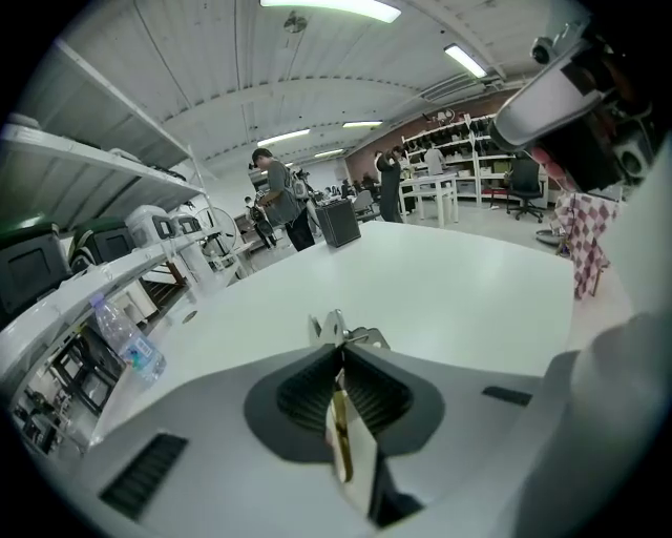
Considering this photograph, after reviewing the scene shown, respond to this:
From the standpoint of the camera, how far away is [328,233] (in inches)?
17.76

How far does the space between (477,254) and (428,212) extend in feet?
11.190

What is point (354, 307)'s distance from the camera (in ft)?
0.719

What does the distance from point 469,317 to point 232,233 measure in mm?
2808

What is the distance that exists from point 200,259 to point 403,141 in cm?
531.6

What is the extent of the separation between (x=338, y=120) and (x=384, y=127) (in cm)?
163.6

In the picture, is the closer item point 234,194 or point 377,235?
point 377,235

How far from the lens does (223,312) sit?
1.060ft

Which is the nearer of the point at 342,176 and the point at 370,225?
the point at 370,225

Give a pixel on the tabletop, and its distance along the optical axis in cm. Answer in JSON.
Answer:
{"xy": [441, 285], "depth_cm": 19.7}

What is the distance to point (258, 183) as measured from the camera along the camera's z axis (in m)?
4.641

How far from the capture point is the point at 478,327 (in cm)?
12.6

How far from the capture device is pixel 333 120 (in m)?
3.179

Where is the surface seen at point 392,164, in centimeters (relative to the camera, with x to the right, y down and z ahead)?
(46.9, -89.0, 117.7)

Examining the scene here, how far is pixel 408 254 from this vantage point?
0.295 m

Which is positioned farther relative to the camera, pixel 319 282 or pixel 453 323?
pixel 319 282

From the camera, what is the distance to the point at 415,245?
0.319 metres

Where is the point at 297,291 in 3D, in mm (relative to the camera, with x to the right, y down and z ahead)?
(-77, 45, 305)
